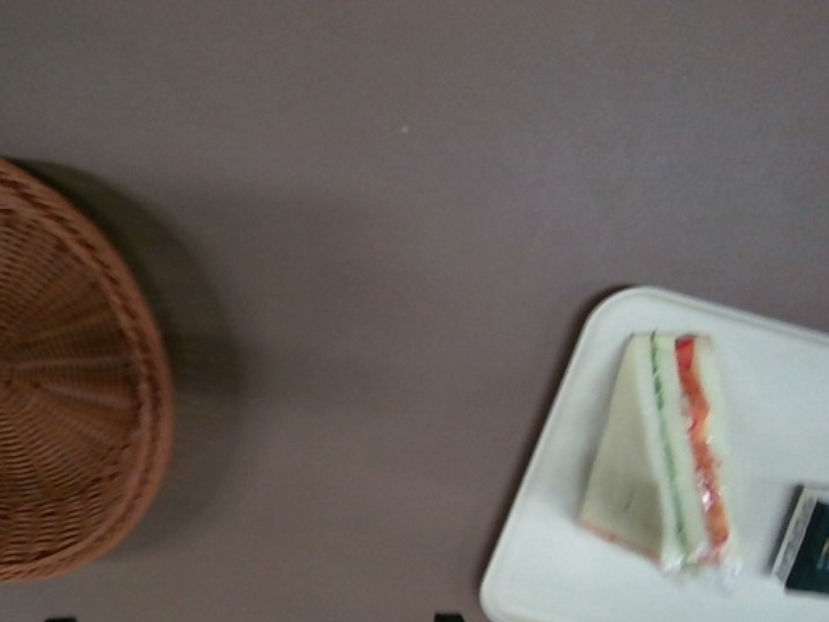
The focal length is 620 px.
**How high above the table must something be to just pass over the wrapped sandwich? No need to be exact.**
109 mm.

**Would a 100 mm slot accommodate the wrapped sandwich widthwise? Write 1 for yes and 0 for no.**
1

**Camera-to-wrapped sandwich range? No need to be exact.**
339 mm.

